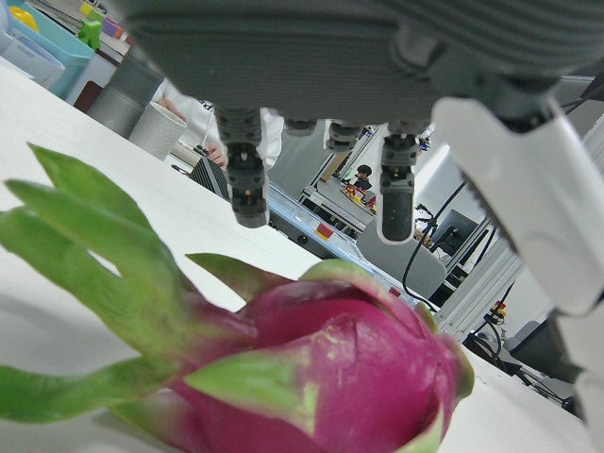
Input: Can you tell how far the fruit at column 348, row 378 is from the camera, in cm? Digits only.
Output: 16.0
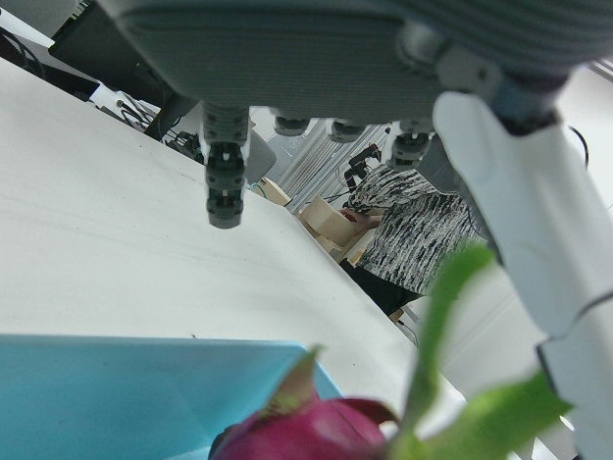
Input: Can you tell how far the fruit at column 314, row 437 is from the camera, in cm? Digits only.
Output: 13.5
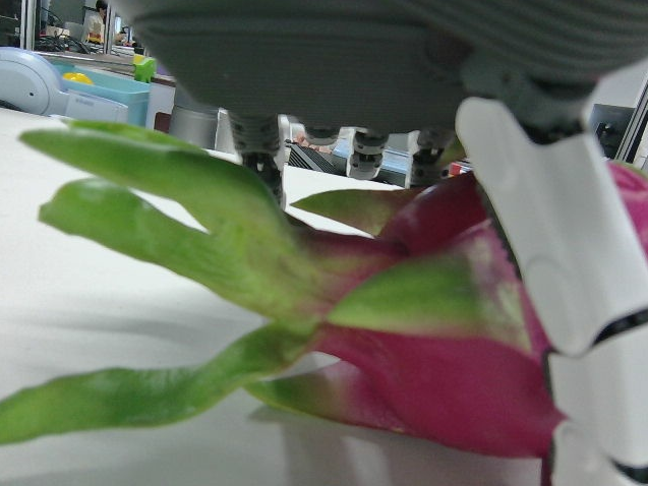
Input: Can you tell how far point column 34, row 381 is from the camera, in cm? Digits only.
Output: 15.2
